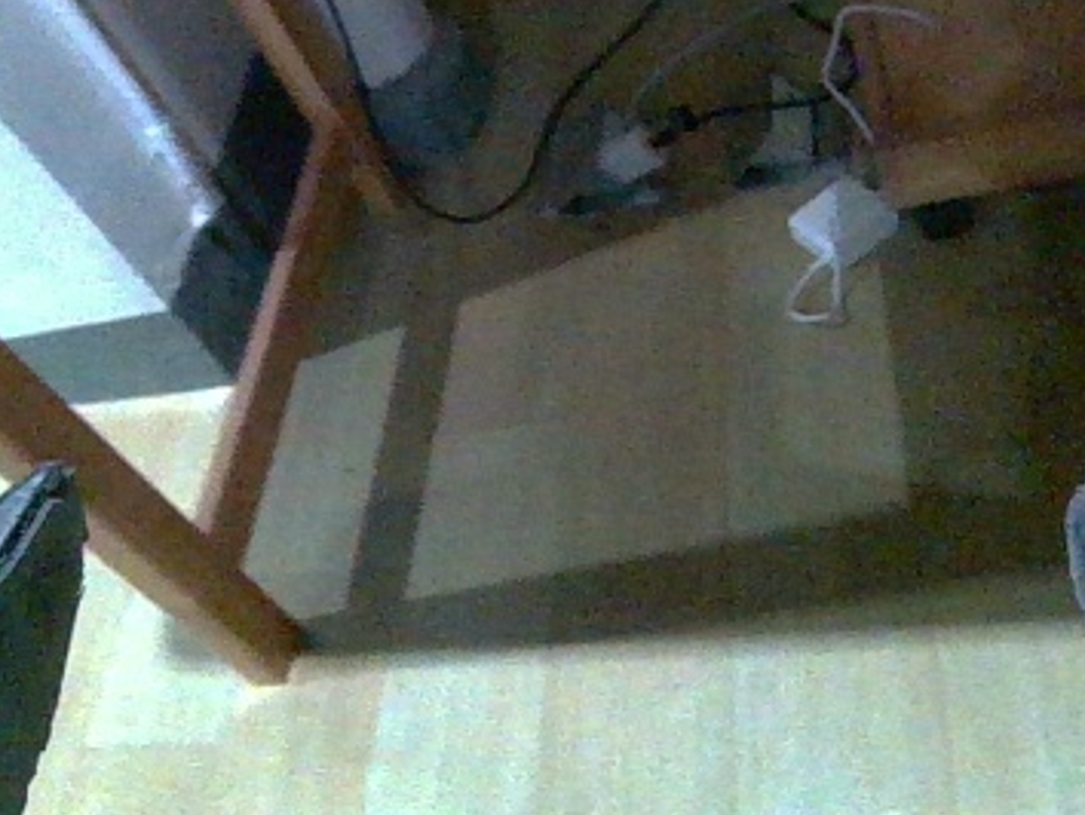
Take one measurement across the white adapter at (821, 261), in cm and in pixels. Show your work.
Real size ≈ 11.4 cm
Opposite edges: (791, 316), (863, 188)
Apparent size = √((863 - 791)² + (316 - 188)²) = 147 px
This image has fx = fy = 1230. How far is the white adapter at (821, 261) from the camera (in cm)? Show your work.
Distance = focal length · real size / apparent size = 1230 · 11.4 / 147 = 95.4 cm
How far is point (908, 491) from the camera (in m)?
0.811
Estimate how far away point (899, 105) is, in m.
0.931
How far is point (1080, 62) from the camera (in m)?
0.891
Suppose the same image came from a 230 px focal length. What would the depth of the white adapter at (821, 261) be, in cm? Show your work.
Distance = focal length · real size / apparent size = 230 · 11.4 / 147 = 17.8 cm
